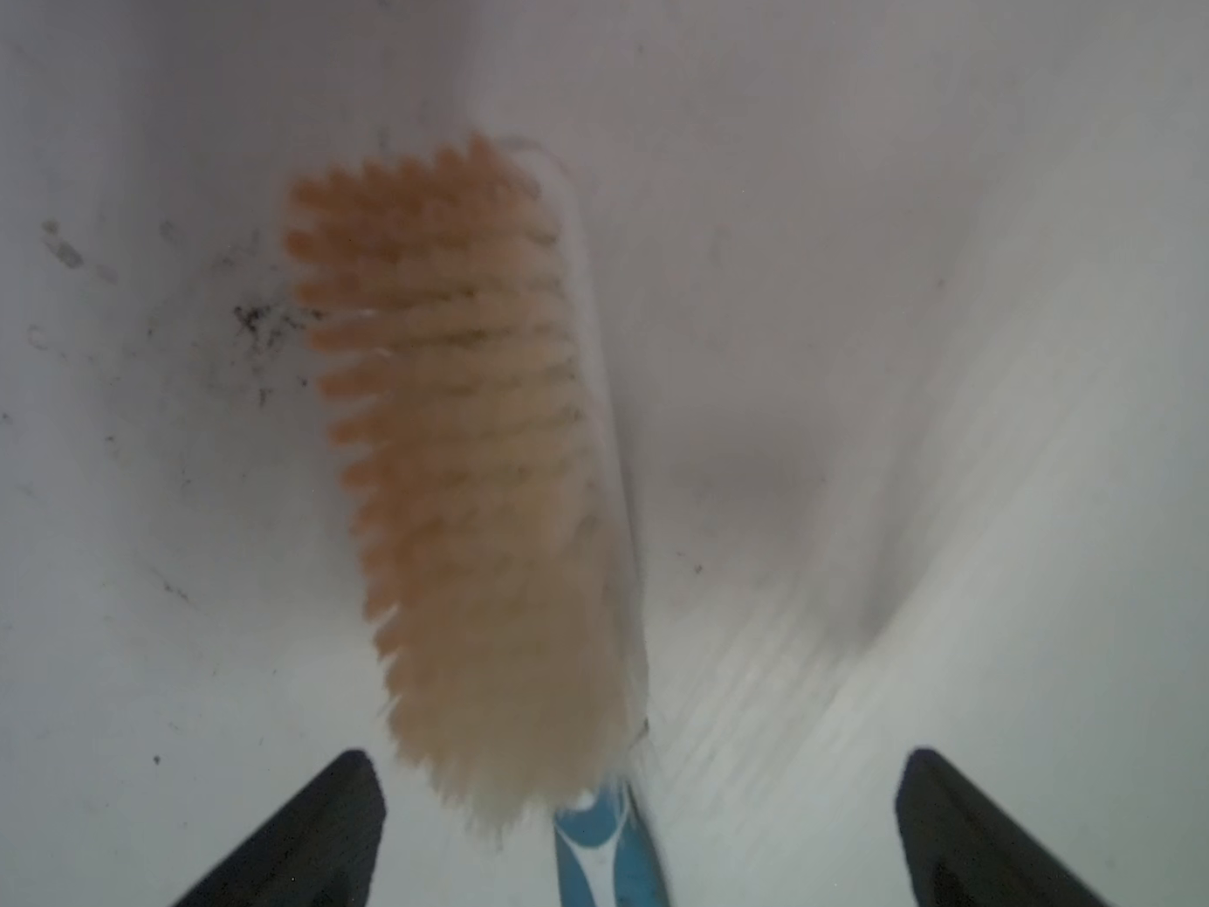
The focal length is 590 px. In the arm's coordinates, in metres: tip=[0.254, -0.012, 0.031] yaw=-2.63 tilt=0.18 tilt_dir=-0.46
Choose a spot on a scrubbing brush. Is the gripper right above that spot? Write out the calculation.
Scrubbing brush: pixel (444, 253)
Spot straight below the gripper: (652, 679)
Error right in the picture ≈ -0.023 m
Error up in the picture ≈ 0.076 m
Picture right, in the arm's axes = (cos(yaw), sin(yaw)) = (cos(-2.63), sin(-2.63)) = (-0.872, -0.490)
Picture up, in the arm's axes = (-sin(yaw), cos(yaw)) = (0.490, -0.872)
Move = error right × picture right + error up × picture up = -0.023 × (-0.872, -0.490) + 0.076 × (0.490, -0.872) = (0.057, -0.055) m
New position = tip + move = (0.254, -0.012) + (0.057, -0.055) = (0.311, -0.067) m
Distance to move = √(0.057² + (-0.055)²) = 0.079 m
Lined up (within 0.02 m)? 0.079 ≥ 0.02, so no
